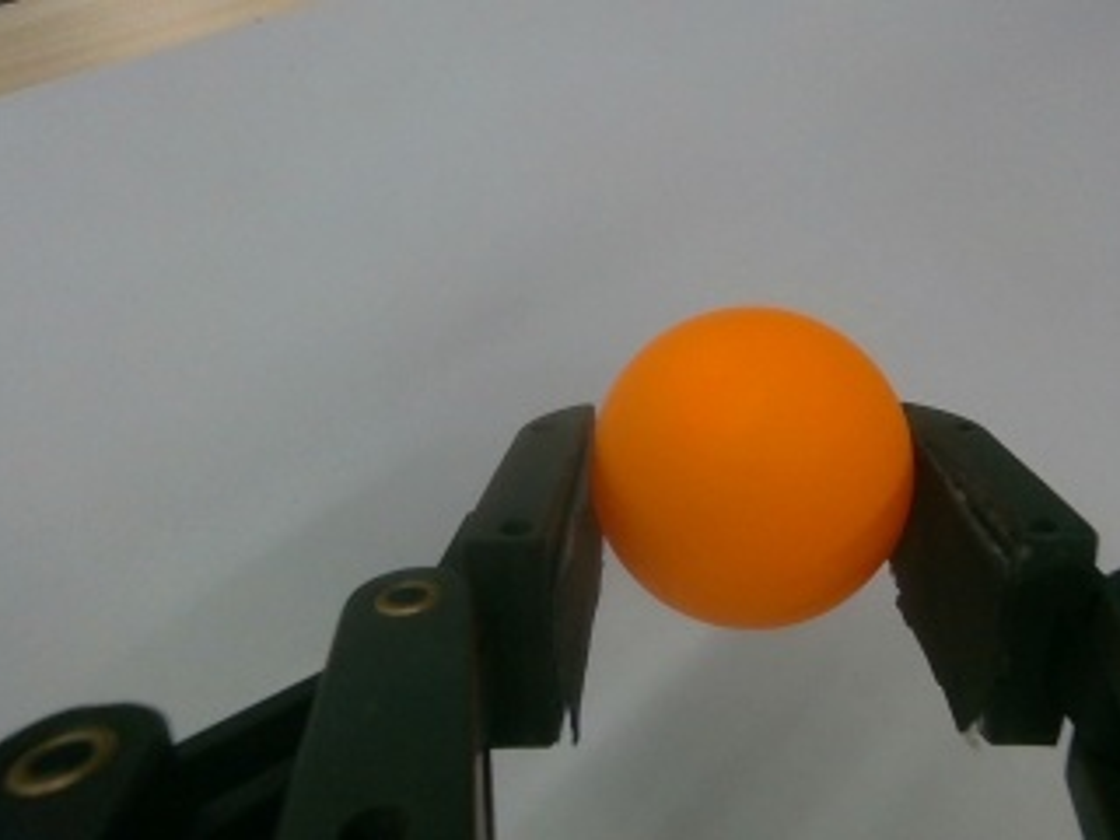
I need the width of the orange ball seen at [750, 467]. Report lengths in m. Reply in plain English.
Around 0.035 m, I'd say.
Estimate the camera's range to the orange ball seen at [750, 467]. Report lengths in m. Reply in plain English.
The depth is 0.071 m.
